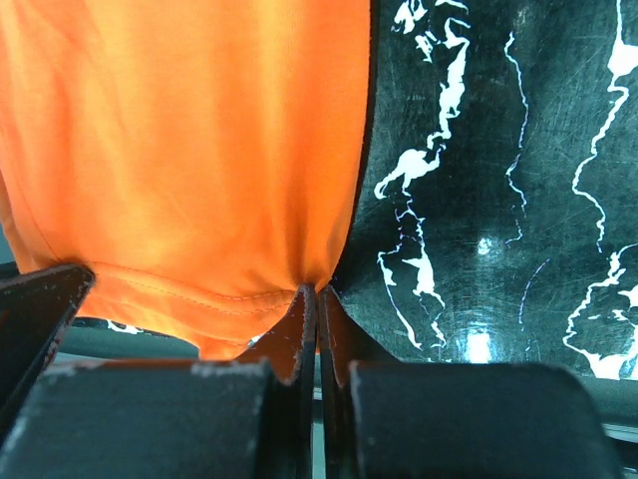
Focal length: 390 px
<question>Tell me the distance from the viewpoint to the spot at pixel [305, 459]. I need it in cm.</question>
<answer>7.0 cm.</answer>
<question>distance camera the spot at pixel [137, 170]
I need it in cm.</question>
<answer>14.4 cm.</answer>
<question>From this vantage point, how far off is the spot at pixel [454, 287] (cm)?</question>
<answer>13.5 cm.</answer>
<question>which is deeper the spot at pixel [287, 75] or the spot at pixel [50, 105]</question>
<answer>The spot at pixel [50, 105].</answer>
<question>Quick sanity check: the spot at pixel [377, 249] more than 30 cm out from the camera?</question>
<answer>No.</answer>
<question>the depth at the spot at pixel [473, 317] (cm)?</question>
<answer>13.8 cm.</answer>
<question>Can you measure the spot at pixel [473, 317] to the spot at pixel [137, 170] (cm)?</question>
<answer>13.4 cm.</answer>
